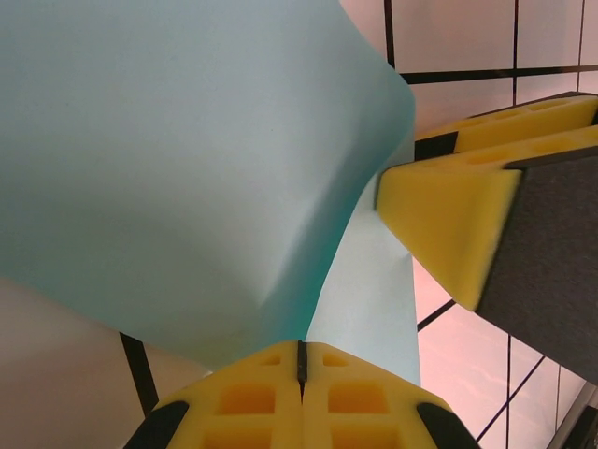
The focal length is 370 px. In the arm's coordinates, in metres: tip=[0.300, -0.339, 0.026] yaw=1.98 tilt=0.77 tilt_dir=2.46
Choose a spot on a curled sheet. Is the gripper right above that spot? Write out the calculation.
Curled sheet: at (193, 147)
Where the gripper would land: (267, 341)
Error right in the picture ≈ -0.019 m
Error up in the picture ≈ 0.053 m
Picture right, in the arm's axes = (cos(yaw), sin(yaw)) = (cos(1.98), sin(1.98)) = (-0.398, 0.917)
Picture up, in the arm's axes = (-sin(yaw), cos(yaw)) = (-0.917, -0.398)
Move = error right × picture right + error up × picture up = -0.019 × (-0.398, 0.917) + 0.053 × (-0.917, -0.398) = (-0.041, -0.039) m
Goal = tip + move = (0.300, -0.339) + (-0.041, -0.039) = (0.259, -0.378) m
Length of the move = √((-0.041)² + (-0.039)²) = 0.057 m
Lined up (within 0.02 m)? 0.057 ≥ 0.02, so no
